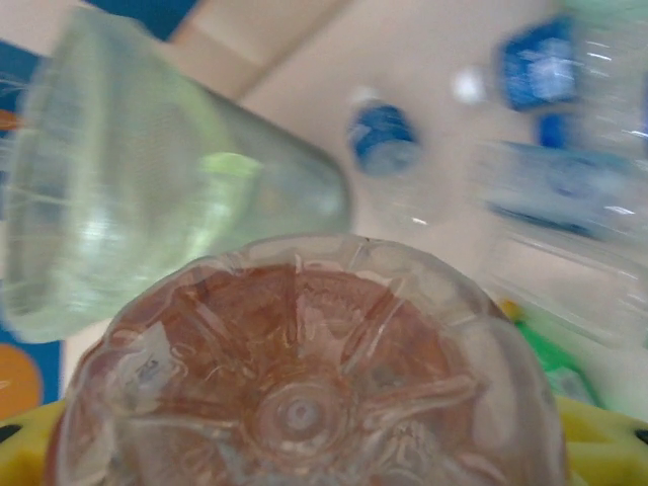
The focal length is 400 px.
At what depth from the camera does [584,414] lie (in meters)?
0.069

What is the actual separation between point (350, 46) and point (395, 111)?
17.1 centimetres

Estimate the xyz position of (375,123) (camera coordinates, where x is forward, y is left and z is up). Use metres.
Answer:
(0.387, -0.052, 0.117)

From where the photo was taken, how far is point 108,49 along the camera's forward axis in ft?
0.835

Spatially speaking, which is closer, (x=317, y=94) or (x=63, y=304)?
(x=63, y=304)

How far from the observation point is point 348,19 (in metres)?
0.518

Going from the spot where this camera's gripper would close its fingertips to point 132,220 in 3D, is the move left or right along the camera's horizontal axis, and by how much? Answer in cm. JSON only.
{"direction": "left", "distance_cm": 11.4}

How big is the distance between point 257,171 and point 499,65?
8.37 inches

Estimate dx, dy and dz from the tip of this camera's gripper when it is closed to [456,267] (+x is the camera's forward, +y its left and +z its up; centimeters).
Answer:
(28.3, -12.6, 1.0)

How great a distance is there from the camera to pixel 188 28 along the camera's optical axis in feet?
1.828

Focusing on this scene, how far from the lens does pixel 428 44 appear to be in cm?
42.8

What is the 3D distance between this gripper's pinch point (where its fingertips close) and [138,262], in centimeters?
19.6

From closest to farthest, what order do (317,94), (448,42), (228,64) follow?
(448,42), (317,94), (228,64)

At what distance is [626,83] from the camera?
26.3 centimetres

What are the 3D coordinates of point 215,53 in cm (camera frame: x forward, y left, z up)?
(60.4, 16.3, 29.0)

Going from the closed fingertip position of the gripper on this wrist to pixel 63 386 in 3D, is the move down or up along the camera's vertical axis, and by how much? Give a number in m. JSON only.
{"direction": "down", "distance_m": 0.220}

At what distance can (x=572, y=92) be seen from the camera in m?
0.291

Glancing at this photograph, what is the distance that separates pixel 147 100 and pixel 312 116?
30.5cm

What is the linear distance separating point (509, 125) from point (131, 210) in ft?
1.055

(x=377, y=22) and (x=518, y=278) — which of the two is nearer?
(x=518, y=278)

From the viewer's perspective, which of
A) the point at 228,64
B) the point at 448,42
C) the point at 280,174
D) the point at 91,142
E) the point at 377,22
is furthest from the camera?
the point at 228,64

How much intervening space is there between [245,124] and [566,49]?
0.257 metres

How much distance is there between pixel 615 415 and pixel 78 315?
29.6 centimetres

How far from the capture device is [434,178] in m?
0.402

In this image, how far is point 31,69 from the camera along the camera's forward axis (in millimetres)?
578

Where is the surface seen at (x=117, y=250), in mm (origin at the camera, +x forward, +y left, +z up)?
(240, 124, -5)

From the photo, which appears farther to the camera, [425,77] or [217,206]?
[425,77]
